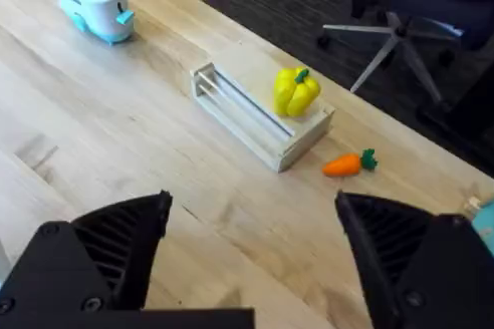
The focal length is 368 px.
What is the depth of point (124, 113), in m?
0.562
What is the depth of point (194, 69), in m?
0.526
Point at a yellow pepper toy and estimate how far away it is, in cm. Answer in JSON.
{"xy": [294, 90], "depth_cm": 46.0}
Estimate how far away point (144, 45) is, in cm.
62.6
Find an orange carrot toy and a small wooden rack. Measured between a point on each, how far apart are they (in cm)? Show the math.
Orange carrot toy: pixel (347, 163), depth ≈ 51.4 cm
Small wooden rack: pixel (265, 127), depth ≈ 52.3 cm
Offset across the image ≈ 12.5 cm
Depth offset = 52.3 - 51.4 = 0.9 cm
Total distance = √(offset across the image² + depth offset²) = √(12.5² + 0.9²) = 12.5 cm
